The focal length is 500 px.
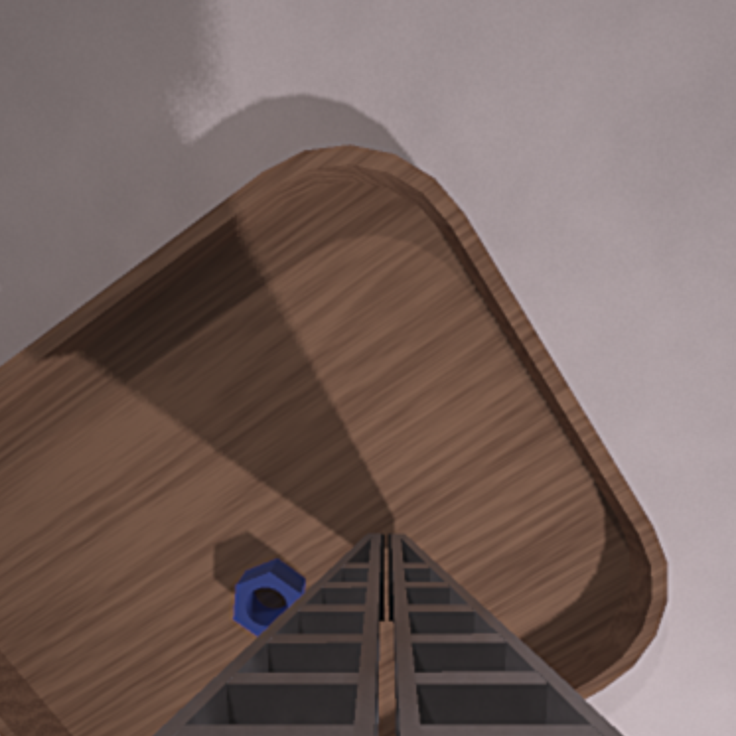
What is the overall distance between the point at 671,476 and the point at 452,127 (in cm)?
12.0

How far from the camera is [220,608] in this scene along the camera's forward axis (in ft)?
0.504

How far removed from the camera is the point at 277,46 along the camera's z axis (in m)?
0.150

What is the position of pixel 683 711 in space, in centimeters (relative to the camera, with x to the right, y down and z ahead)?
(10.5, 11.5, 15.0)

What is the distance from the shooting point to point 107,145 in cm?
15.3

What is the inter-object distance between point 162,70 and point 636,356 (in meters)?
0.155

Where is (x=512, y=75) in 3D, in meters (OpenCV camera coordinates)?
(0.039, -0.077, 0.147)

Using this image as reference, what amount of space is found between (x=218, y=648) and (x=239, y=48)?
177mm

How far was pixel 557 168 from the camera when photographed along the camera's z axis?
0.481ft

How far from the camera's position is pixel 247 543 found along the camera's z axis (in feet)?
0.500

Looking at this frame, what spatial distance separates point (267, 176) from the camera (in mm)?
134

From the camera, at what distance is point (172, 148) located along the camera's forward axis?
0.499ft

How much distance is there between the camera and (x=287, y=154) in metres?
0.150
